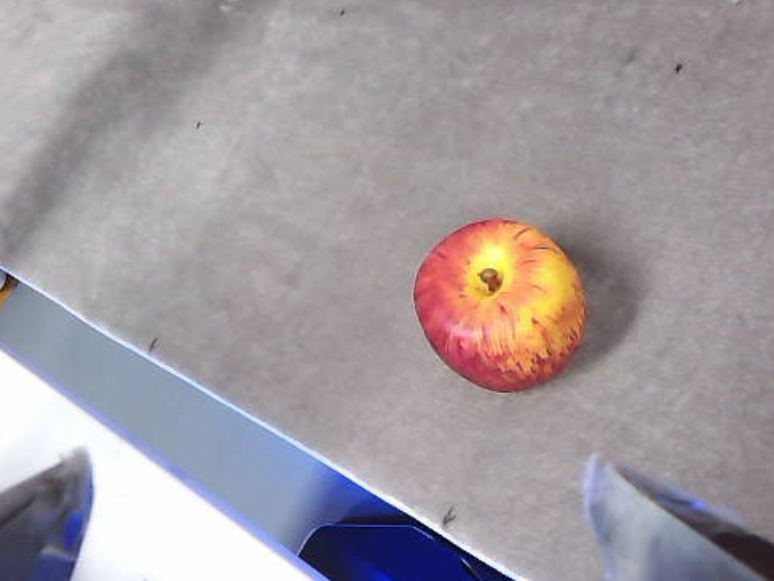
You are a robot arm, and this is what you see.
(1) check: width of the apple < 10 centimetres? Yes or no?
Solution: yes
